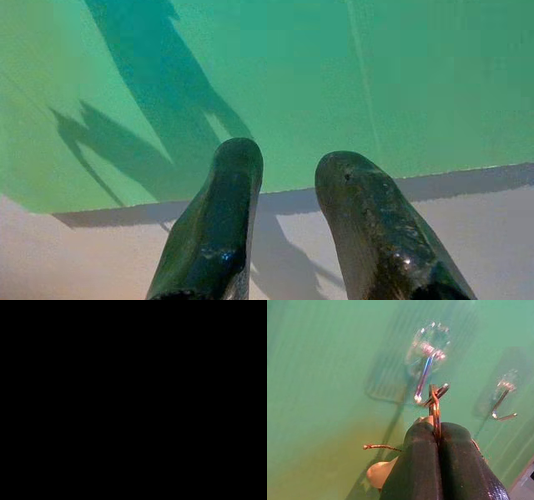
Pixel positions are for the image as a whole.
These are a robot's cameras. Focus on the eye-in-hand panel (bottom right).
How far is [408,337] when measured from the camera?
0.323 feet

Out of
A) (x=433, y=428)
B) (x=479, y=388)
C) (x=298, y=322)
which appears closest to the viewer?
(x=298, y=322)

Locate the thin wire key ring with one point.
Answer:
[434, 407]

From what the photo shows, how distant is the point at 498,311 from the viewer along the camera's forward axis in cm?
11.9

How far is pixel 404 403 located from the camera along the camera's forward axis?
4.47 inches

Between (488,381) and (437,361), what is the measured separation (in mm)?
51

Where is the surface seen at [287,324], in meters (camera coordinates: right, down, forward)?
(-0.033, -0.022, 0.074)

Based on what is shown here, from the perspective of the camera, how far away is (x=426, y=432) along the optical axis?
0.298ft

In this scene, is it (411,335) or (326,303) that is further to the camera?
(411,335)

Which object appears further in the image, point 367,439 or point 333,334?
point 367,439

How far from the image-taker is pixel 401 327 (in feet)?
0.311

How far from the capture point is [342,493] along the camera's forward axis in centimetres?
11.6

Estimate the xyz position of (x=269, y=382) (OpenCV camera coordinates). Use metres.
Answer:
(-0.041, -0.006, 0.078)

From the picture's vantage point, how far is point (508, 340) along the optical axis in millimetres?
137

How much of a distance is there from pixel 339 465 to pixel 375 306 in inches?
2.69

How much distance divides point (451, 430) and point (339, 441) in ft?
0.154

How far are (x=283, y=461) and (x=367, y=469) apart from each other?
40mm

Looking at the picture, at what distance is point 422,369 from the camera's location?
0.109 meters
